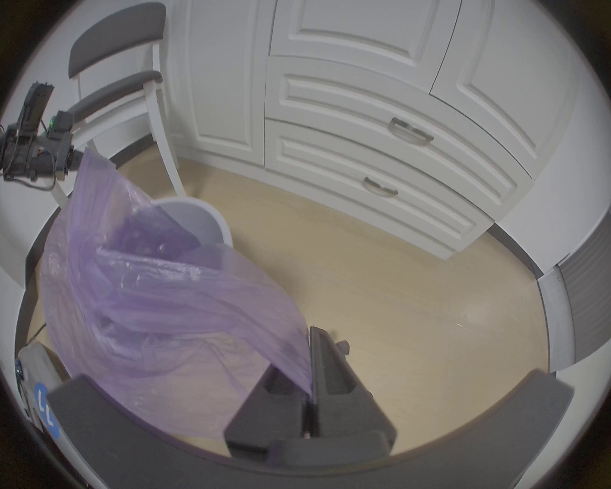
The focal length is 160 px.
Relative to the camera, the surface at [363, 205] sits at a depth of 54.2 centimeters.
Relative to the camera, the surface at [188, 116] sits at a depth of 47.7 centimeters.
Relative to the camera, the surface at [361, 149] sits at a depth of 39.4 centimeters.
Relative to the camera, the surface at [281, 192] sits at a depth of 62.1 centimeters.
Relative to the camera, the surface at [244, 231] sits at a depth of 49.2 centimeters.
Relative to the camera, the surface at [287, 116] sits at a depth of 39.2 centimeters.
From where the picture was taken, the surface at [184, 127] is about 52.6 centimeters away.
